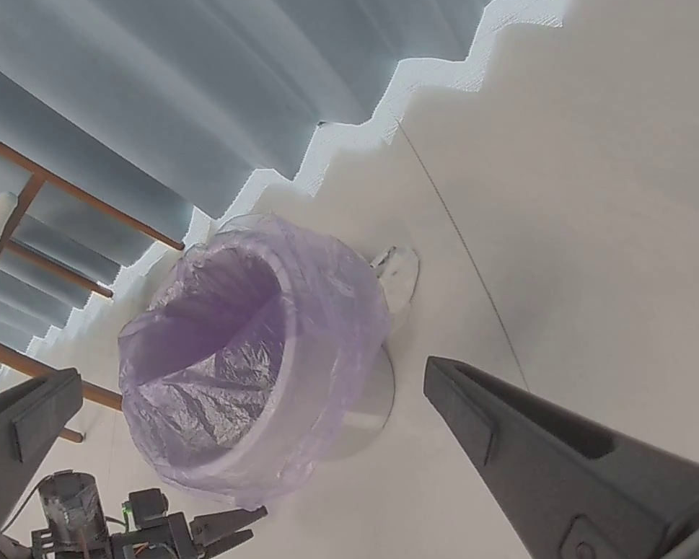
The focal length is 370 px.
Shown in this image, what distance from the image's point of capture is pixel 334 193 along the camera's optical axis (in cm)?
65.4

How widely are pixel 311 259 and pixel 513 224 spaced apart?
0.284m

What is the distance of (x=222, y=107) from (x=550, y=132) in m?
0.489

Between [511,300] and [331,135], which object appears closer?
[511,300]

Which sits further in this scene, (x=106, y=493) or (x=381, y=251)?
(x=106, y=493)

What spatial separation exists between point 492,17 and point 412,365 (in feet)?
1.987

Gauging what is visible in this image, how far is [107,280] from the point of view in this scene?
938 millimetres

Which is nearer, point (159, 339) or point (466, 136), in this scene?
point (159, 339)

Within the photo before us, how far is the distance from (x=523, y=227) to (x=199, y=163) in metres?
0.590

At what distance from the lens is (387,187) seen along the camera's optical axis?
0.597m

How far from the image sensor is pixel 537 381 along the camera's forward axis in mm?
393

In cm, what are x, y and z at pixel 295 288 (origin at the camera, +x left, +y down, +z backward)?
(4.2, 0.7, -29.5)

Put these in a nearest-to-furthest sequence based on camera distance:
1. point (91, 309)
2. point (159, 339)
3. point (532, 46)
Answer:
1. point (159, 339)
2. point (532, 46)
3. point (91, 309)

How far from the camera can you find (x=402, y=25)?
0.535 meters

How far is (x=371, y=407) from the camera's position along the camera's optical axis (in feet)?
1.579

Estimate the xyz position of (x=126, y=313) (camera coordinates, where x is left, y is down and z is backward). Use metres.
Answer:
(0.588, 0.114, -0.900)

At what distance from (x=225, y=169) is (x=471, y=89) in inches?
19.83

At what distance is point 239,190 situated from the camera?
0.778 m

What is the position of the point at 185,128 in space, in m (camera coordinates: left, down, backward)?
(0.311, -0.286, -0.629)

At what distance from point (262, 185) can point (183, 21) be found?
15.46 inches

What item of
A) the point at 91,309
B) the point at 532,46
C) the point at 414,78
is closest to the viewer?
the point at 532,46

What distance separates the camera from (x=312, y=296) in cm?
29.5

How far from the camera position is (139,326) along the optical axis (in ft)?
1.215
